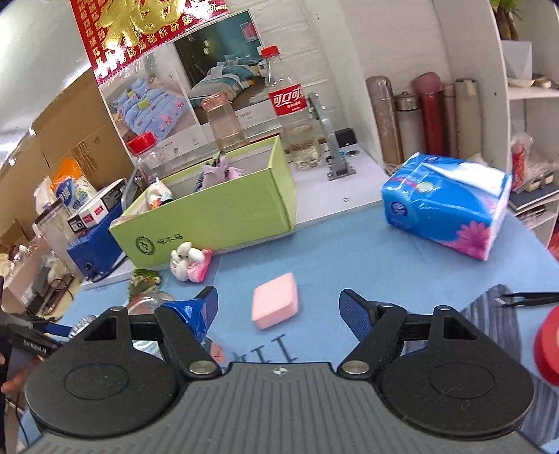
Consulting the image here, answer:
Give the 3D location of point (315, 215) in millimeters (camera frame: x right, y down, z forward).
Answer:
(47, -17, 358)

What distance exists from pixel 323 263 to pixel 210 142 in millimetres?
435

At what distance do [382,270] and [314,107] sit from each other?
0.308m

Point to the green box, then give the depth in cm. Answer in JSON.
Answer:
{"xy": [217, 218], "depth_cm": 33.3}

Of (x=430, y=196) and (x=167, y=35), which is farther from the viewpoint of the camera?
(x=167, y=35)

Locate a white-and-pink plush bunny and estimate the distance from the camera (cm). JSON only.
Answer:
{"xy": [189, 262], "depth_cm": 34.3}

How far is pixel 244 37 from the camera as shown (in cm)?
45.6

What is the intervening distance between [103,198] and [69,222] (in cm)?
10.7

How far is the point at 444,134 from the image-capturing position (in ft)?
1.758

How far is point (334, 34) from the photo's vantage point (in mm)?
347

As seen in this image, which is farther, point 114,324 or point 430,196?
point 430,196

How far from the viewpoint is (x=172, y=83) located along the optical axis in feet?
1.630

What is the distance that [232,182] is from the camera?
11.90 inches

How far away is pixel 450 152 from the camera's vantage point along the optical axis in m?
0.558

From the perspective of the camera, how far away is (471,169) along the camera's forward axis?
0.216 metres

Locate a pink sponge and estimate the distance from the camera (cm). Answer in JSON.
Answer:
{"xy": [275, 306], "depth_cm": 24.3}

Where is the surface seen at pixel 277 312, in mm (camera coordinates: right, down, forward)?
(-3, 81, 240)

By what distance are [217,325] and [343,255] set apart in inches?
6.45

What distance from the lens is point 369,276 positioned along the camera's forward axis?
255 millimetres
